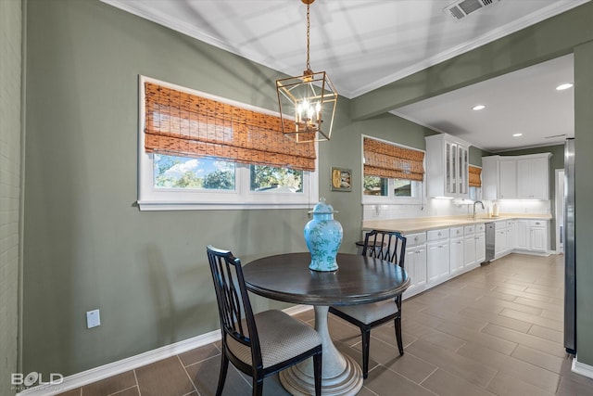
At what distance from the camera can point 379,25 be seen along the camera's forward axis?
217cm

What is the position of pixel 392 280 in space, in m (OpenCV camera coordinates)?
(0.55, 0.47, 1.53)

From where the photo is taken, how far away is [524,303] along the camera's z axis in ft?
10.5

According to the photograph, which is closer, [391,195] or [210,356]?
[210,356]

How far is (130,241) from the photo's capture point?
198 centimetres

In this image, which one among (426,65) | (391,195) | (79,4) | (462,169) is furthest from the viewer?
(462,169)

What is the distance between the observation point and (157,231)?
6.89ft

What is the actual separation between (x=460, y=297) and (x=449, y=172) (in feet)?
7.62

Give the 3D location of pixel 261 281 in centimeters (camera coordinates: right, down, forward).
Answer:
(-20, 48, 155)

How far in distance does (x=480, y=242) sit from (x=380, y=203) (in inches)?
96.4

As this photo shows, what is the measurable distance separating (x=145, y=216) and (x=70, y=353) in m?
0.98

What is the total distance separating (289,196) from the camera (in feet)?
9.68

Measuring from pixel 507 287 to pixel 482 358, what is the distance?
2.33 metres

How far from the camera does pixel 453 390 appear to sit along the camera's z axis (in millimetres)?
1722

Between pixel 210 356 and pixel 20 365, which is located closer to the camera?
pixel 20 365

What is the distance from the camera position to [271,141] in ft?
8.95

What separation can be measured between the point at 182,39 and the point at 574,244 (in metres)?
3.46

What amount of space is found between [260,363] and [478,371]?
1662 millimetres

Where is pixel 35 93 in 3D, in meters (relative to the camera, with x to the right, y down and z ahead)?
(-1.61, -0.65, 1.66)

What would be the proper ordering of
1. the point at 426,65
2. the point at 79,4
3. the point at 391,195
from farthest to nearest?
the point at 391,195, the point at 426,65, the point at 79,4

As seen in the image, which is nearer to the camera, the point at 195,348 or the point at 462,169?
the point at 195,348

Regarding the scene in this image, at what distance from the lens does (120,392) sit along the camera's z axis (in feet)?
5.65

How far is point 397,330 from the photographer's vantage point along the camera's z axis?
6.89ft
